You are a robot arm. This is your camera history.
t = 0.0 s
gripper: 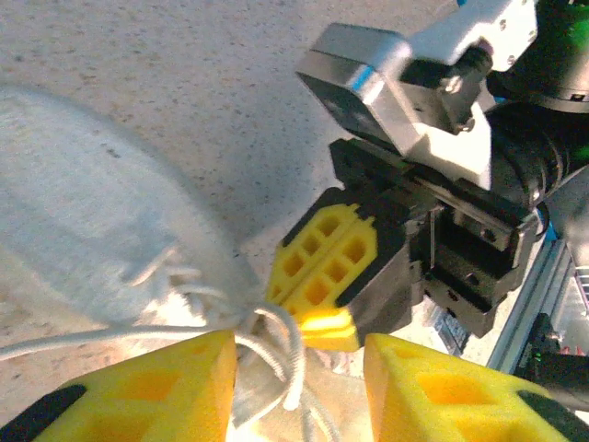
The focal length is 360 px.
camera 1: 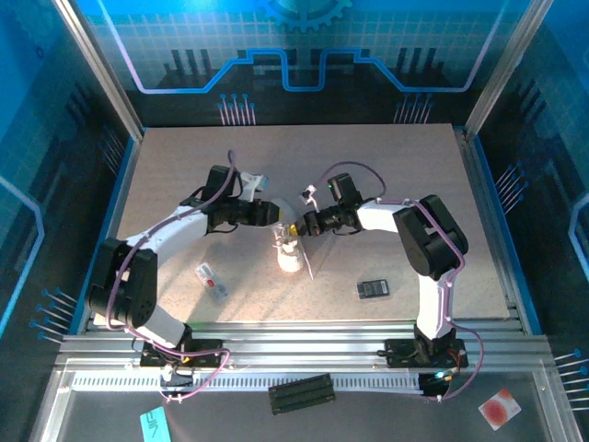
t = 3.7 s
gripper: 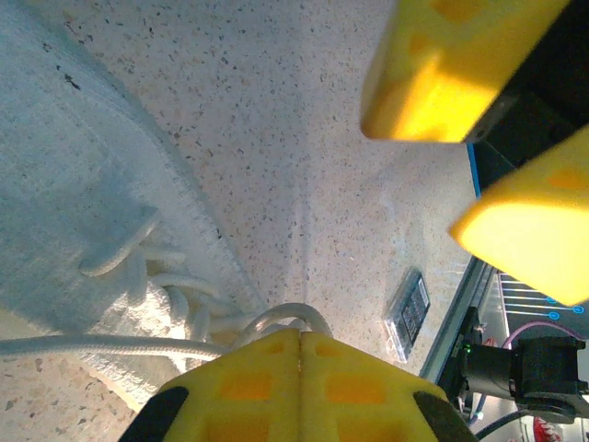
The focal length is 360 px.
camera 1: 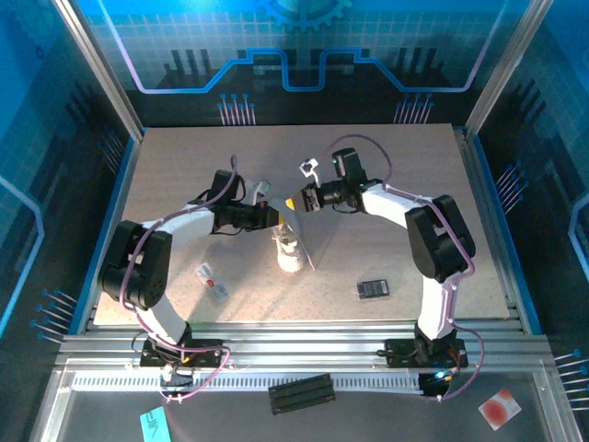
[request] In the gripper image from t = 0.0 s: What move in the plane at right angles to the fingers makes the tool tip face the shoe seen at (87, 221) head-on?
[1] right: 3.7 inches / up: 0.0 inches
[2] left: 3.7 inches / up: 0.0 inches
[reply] [2] left: 3.7 inches / up: 0.0 inches
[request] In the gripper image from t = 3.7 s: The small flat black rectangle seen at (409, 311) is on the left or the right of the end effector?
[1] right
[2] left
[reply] [1] right
